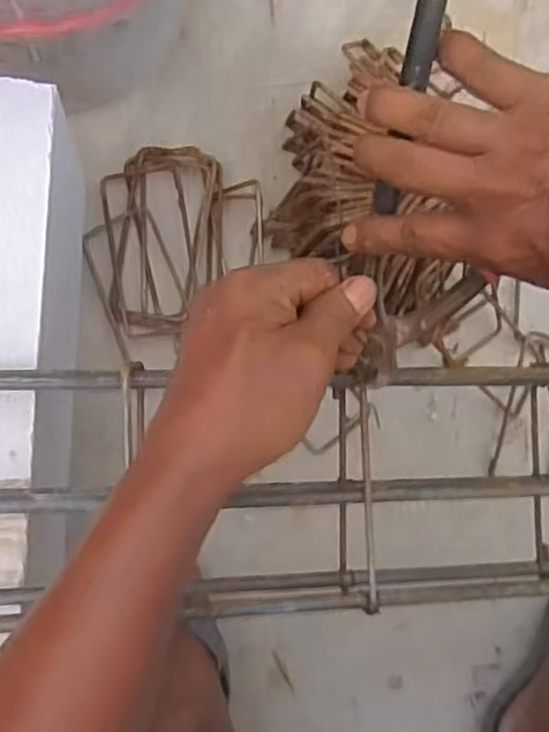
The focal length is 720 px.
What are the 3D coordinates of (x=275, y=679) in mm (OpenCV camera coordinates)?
(1, 301, 689)

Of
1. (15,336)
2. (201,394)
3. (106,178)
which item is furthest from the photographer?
(106,178)

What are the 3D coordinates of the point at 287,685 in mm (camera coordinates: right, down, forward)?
(13, 308, 690)

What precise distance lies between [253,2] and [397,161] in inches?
18.57

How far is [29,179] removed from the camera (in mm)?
457

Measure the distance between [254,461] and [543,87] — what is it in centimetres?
19.1

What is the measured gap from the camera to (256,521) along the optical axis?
0.677m

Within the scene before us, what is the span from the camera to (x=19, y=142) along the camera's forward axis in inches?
17.97

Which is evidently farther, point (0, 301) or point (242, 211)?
point (242, 211)

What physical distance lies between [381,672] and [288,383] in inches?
20.25

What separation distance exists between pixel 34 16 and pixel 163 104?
0.773ft

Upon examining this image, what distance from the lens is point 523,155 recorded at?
0.290m

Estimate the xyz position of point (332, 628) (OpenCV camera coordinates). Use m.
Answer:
(0.057, 0.256, 0.699)

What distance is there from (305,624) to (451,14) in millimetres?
633

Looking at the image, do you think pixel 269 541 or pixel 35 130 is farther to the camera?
pixel 269 541

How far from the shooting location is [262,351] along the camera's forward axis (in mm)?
295

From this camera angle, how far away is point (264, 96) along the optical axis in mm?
702

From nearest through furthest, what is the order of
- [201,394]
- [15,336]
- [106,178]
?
[201,394]
[15,336]
[106,178]

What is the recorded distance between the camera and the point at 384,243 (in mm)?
350

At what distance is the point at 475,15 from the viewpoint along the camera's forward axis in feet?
2.472

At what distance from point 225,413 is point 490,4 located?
0.658 m

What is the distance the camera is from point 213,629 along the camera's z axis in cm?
62.8
